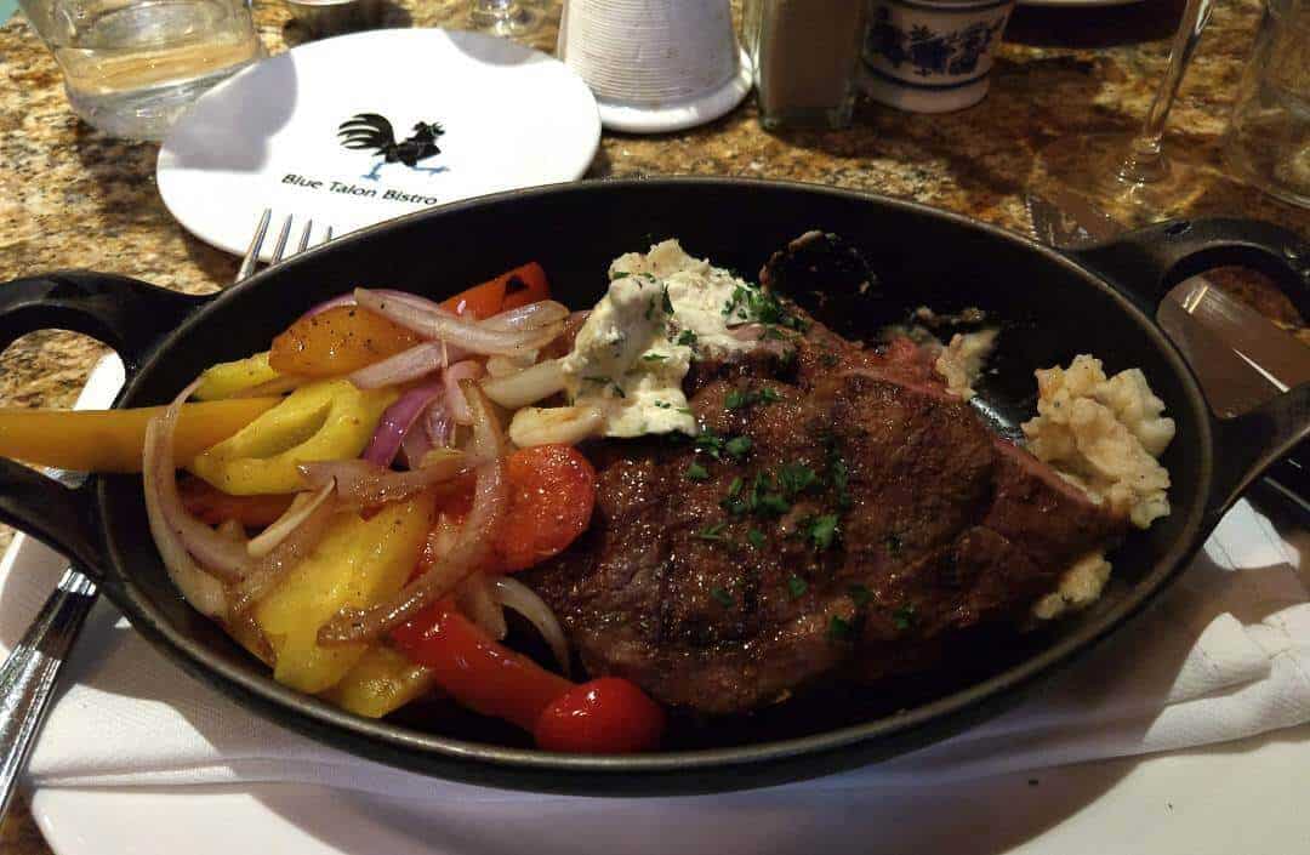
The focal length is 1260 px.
how much farther the white plate @ x=383, y=80 is than the grilled steak @ x=813, y=533	250 millimeters
the sautéed yellow bell pepper @ x=337, y=588 z-depth	300 millimeters
the surface at x=741, y=541 z distance from camera	304 millimeters
straight-line distance the sautéed yellow bell pepper @ x=337, y=588 to the grilled steak @ x=813, y=533	114 millimeters
the white plate @ x=383, y=80 → the surface at x=406, y=677 length	337 millimeters
